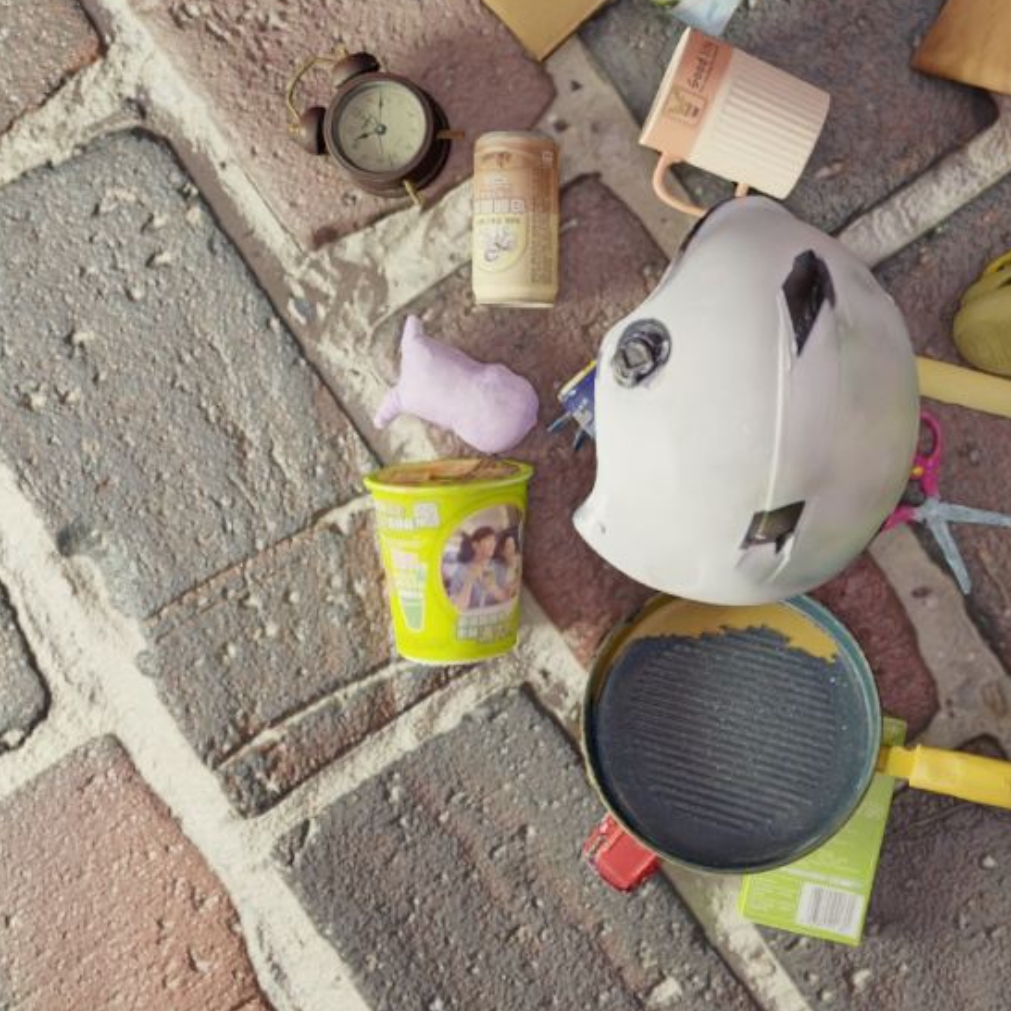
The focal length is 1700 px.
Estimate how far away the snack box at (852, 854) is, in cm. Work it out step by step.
Opposite edges: (889, 715), (836, 942)
Real span ≈ 16.0 cm
Span in pixels = √((889 - 836)² + (942 - 715)²) = 233 px
Depth = focal length · real span / span in pixels = 1700 · 16.0 / 233 = 116.7 cm
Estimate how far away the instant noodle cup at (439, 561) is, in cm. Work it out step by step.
Opposite edges: (448, 459), (448, 665)
Real span ≈ 13.7 cm
Span in pixels = 665 - 459 = 206 px
Depth = focal length · real span / span in pixels = 1700 · 13.7 / 206 = 113.1 cm
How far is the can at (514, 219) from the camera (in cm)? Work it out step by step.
Opposite edges: (515, 131), (514, 308)
Real span ≈ 12.0 cm
Span in pixels = √((515 - 514)² + (308 - 131)²) = 177 px
Depth = focal length · real span / span in pixels = 1700 · 12.0 / 177 = 115.3 cm
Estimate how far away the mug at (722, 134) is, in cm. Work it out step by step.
Opposite edges: (762, 60), (692, 216)
Real span ≈ 11.5 cm
Span in pixels = √((762 - 692)² + (216 - 60)²) = 171 px
Depth = focal length · real span / span in pixels = 1700 · 11.5 / 171 = 114.3 cm
